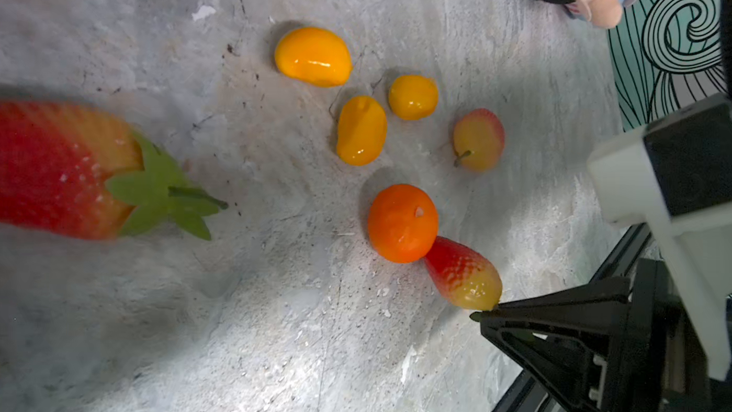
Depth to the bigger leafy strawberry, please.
10.0 centimetres.

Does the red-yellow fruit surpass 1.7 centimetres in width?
Yep.

